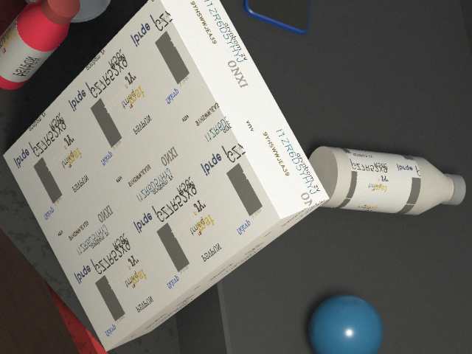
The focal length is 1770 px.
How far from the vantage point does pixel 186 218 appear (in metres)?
1.35

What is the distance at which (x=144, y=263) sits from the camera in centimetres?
140.7

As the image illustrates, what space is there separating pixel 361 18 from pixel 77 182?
465mm

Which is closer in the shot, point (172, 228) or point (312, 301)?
point (172, 228)

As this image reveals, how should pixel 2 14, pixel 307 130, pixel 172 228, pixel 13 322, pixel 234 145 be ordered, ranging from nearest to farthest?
1. pixel 234 145
2. pixel 172 228
3. pixel 2 14
4. pixel 307 130
5. pixel 13 322

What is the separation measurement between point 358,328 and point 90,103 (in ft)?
1.07

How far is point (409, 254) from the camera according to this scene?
1.70m

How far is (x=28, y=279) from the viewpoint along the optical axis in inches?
93.78

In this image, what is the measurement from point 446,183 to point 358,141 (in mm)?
96

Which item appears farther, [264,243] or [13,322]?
[13,322]

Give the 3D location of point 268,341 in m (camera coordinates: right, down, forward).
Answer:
(0.028, 0.146, 1.571)

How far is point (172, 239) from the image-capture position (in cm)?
136.9

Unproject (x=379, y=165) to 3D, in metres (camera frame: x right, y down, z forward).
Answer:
(0.133, -0.011, 1.648)

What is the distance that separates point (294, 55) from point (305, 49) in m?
0.02

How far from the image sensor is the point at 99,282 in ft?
4.80

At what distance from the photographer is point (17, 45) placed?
1.49m

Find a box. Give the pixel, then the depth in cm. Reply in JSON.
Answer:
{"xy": [162, 168], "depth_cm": 135.2}

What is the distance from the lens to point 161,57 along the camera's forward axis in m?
1.31
